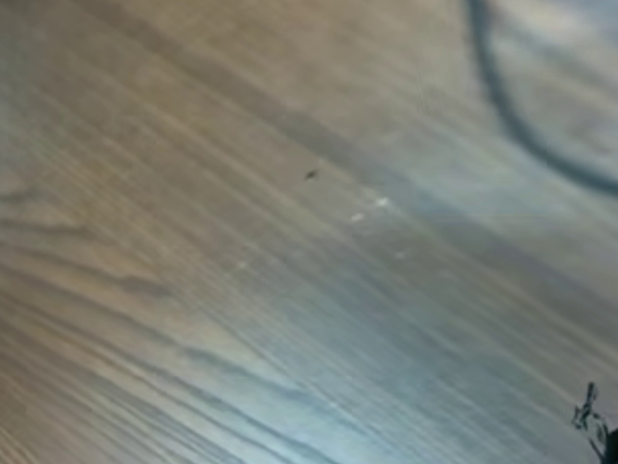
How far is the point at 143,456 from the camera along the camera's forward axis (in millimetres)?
294

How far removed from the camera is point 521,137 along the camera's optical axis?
0.22 metres

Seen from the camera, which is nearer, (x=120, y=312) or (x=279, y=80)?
(x=279, y=80)

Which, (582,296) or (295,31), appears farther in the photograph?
(295,31)

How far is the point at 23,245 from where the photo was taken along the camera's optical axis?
307 millimetres

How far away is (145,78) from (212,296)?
0.09m

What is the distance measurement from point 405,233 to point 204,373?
0.10 meters

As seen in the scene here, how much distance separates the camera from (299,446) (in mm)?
264

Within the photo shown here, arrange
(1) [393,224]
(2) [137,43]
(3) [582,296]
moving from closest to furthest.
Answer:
(3) [582,296] → (1) [393,224] → (2) [137,43]

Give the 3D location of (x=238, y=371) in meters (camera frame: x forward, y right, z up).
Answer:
(0.270, -0.029, -0.057)

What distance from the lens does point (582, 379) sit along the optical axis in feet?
0.73

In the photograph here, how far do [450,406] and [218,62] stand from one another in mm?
156

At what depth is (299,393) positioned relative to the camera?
26.1 cm

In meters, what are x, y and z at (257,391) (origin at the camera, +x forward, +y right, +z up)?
(0.268, -0.021, -0.064)

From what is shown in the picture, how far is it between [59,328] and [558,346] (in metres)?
0.21

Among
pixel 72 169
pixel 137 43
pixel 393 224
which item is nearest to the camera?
pixel 393 224

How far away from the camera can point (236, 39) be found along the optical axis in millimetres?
252

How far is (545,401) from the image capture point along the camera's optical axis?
0.23m

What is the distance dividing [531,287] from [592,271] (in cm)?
2.0

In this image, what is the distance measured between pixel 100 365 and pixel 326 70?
166 mm

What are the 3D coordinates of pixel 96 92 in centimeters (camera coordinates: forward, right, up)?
(28.0, -9.2, 6.0)

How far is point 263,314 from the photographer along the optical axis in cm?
26.3

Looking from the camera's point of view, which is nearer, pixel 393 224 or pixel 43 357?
pixel 393 224
